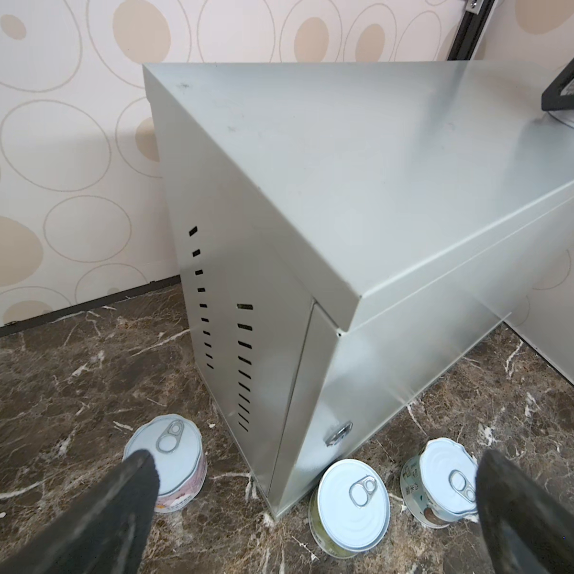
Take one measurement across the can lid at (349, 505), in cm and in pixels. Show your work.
Actual size: about 7.3 cm
Opposite edges: (318, 510), (388, 500)
Size in the image = sqrt((388 - 318)^2 + (510 - 500)^2) = 71 px
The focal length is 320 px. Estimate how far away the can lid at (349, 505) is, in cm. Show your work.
Depth = focal length * actual size / size in the image = 320 * 7.3 / 71 = 32.9 cm
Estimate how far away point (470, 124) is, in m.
0.23
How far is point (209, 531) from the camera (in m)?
0.34
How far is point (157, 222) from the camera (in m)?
0.51
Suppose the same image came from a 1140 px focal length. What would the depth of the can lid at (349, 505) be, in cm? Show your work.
Depth = focal length * actual size / size in the image = 1140 * 7.3 / 71 = 117.2 cm
